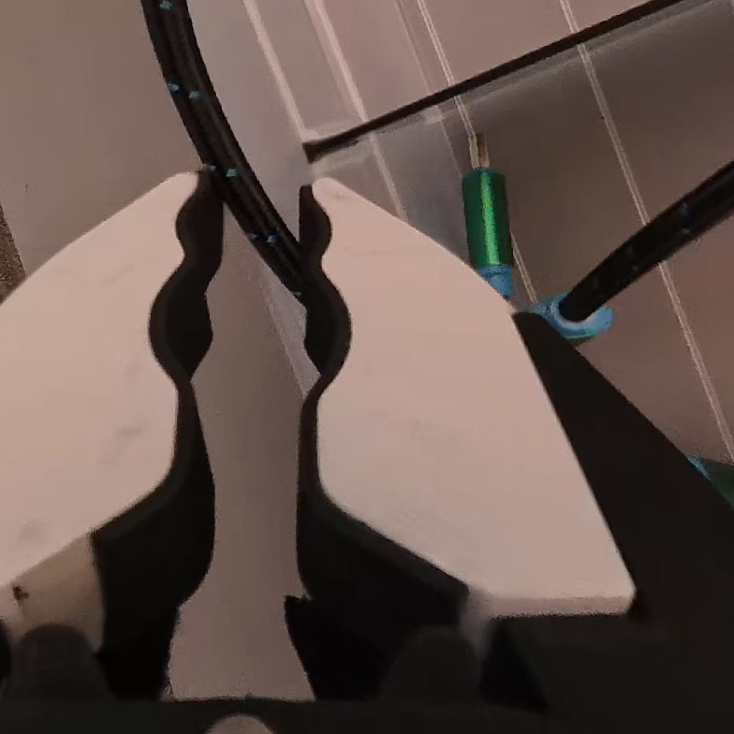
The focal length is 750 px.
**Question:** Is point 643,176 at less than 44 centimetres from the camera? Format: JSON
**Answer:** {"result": true}

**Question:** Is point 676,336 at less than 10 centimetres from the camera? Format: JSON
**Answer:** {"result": false}

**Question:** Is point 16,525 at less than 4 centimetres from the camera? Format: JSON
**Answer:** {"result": false}

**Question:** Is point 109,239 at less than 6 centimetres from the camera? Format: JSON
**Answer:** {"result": false}

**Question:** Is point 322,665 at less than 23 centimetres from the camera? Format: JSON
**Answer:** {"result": false}

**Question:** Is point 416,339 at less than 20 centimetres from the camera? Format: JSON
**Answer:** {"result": true}

